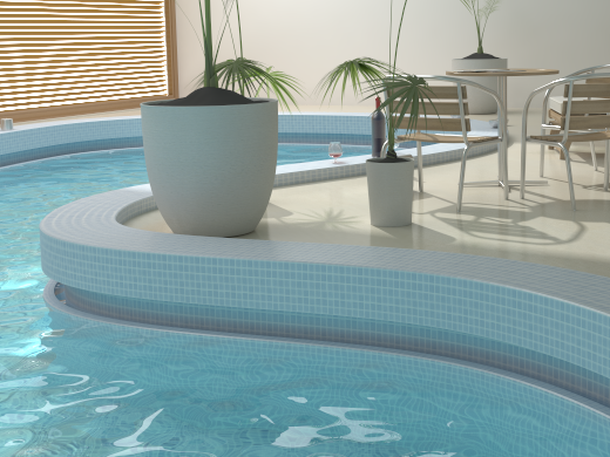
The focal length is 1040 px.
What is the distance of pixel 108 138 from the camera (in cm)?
1159

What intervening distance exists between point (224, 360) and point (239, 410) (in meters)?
0.55

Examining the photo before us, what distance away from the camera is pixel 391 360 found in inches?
155

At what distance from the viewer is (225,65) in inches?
223

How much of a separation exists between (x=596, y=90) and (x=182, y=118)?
2.25m

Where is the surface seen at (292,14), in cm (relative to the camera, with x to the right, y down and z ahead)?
(-17, -291, 1405)

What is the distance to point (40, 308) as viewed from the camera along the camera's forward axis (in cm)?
492

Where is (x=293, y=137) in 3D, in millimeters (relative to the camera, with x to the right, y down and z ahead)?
(-123, -1023, 11736)

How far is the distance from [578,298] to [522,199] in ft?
8.30

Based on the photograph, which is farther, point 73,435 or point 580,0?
point 580,0

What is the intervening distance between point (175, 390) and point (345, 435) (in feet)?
2.46

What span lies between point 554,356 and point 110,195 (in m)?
3.25

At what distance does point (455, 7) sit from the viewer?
13.0 m

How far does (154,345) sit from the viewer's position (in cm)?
428

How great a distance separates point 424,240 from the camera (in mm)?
4831

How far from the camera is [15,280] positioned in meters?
5.51

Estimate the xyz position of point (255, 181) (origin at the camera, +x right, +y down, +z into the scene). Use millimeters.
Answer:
(-233, -227, 4977)

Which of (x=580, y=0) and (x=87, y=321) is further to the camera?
(x=580, y=0)

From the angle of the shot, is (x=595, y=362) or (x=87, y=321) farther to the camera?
(x=87, y=321)

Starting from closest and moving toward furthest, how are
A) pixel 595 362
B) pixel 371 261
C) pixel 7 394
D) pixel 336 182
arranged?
pixel 595 362 < pixel 7 394 < pixel 371 261 < pixel 336 182

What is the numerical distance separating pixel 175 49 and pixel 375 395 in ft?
39.3

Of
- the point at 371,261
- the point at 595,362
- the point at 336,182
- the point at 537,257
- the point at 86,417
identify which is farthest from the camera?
the point at 336,182

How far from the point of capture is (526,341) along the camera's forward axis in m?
3.57
